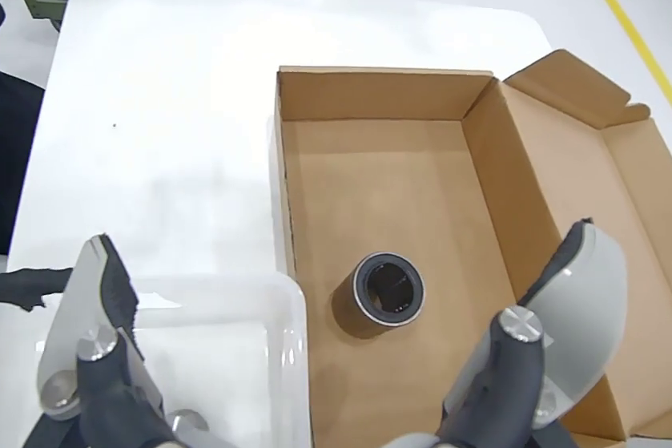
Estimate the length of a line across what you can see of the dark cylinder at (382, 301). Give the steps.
Real span ≈ 4.8 cm
Opposite edges: (352, 272), (405, 324)
Span in pixels = √((405 - 352)² + (324 - 272)²) = 74 px
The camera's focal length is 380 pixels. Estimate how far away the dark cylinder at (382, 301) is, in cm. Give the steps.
Distance from the camera = focal length · real span / span in pixels = 380 · 4.8 / 74 = 24.6 cm
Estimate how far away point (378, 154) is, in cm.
37.8
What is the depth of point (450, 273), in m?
0.338
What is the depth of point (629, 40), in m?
1.563
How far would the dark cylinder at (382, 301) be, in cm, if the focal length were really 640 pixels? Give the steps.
Distance from the camera = focal length · real span / span in pixels = 640 · 4.8 / 74 = 41.5 cm
